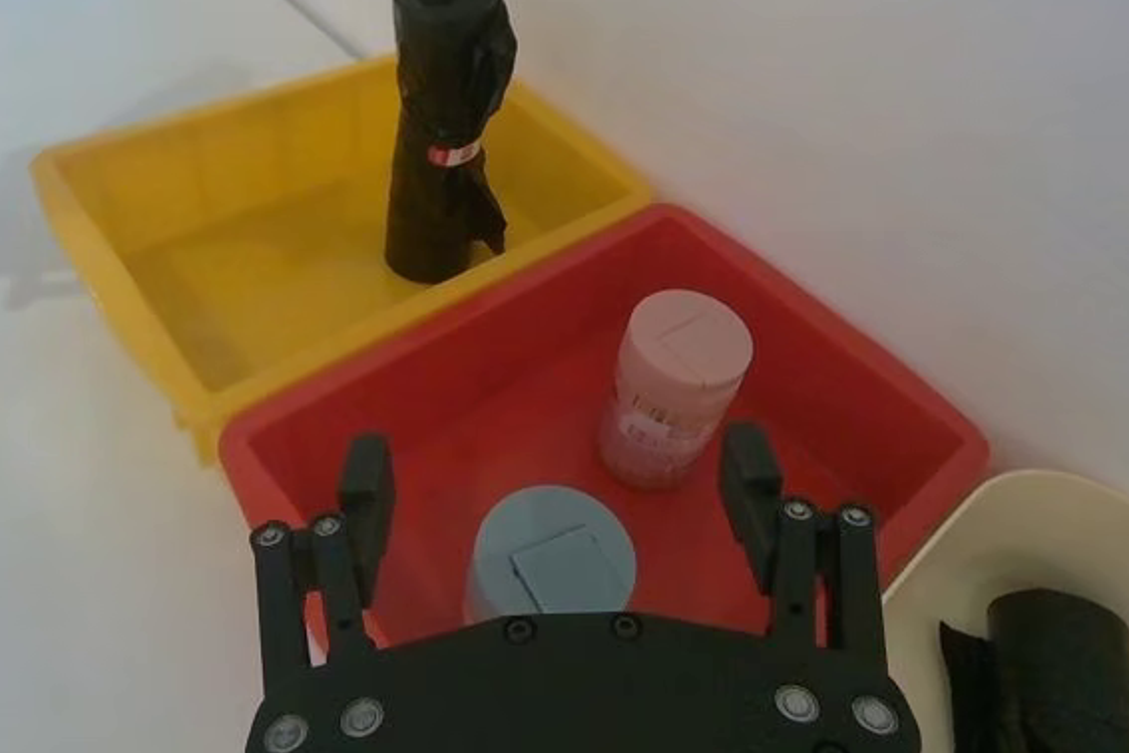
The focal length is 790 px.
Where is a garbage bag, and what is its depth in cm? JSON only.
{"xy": [1054, 674], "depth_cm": 27.0}
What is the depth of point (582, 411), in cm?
36.8
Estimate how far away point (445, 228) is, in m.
0.378
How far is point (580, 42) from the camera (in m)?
0.408
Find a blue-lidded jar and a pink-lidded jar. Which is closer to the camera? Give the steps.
Blue-lidded jar: pixel (550, 552), depth ≈ 23.0 cm
Pink-lidded jar: pixel (676, 385), depth ≈ 29.0 cm
Comparison: 23.0 < 29.0
Closer to the camera: blue-lidded jar
